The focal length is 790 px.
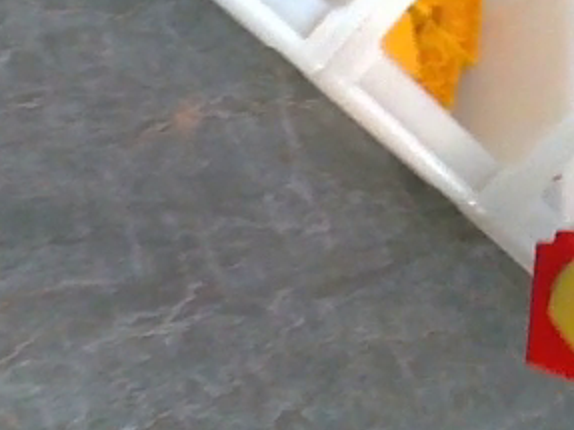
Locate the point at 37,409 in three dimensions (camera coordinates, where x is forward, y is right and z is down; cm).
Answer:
(24.0, -7.9, 6.1)

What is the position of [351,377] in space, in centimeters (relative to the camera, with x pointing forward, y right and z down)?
(34.8, 2.6, 7.0)

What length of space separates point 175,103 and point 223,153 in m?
0.03

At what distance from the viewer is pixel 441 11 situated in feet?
1.48

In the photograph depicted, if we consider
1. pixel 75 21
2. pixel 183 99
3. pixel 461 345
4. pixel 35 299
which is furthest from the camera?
pixel 461 345

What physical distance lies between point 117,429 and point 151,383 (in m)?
0.02

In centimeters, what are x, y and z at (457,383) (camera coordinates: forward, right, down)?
(39.9, 8.1, 8.1)

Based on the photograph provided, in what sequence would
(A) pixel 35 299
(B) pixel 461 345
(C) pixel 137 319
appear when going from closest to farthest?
1. (A) pixel 35 299
2. (C) pixel 137 319
3. (B) pixel 461 345

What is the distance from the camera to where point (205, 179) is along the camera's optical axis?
0.32 m

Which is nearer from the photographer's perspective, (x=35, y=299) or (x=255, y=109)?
(x=35, y=299)

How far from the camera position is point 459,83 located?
0.47 m

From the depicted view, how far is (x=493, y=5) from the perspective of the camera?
49.3 centimetres

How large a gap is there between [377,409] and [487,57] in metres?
0.22

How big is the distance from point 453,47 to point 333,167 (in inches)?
4.61

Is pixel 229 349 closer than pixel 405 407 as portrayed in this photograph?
Yes

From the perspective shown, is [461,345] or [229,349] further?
[461,345]

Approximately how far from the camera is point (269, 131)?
1.183 feet

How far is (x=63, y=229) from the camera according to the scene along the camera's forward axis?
267 millimetres

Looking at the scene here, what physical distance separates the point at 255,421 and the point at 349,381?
0.192 ft

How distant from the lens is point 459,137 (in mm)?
386

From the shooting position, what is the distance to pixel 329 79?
353 mm

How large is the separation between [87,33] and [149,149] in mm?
52

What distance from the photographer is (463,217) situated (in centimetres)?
45.2
